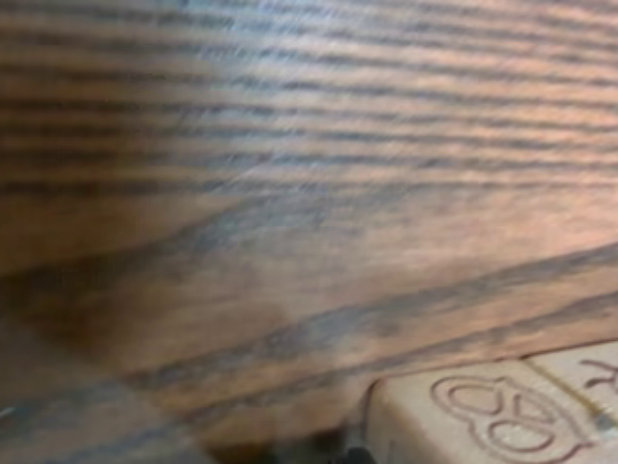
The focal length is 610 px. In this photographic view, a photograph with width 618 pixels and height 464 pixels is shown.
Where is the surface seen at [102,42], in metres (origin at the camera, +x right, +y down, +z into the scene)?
(-0.024, -0.022, 0.071)

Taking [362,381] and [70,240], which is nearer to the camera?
[70,240]

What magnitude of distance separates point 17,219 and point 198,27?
0.104ft

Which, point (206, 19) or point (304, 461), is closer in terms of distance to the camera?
point (206, 19)

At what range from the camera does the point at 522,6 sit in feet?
0.293

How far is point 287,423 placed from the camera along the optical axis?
0.095 metres

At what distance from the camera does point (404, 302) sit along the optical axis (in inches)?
3.80

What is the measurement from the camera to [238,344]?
0.290 feet

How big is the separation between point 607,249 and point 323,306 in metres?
0.054

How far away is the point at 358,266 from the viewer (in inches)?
3.61

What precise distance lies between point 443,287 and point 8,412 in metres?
0.066

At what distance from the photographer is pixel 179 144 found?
0.078m

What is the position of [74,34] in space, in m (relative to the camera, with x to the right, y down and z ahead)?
(-0.027, -0.022, 0.070)

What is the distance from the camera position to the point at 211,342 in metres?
0.087

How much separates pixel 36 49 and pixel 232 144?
0.025 metres

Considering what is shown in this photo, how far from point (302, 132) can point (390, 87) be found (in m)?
0.014

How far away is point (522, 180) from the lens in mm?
98

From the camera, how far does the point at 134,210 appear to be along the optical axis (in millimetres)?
78

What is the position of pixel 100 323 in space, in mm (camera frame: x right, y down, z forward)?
(-28, 12, 80)
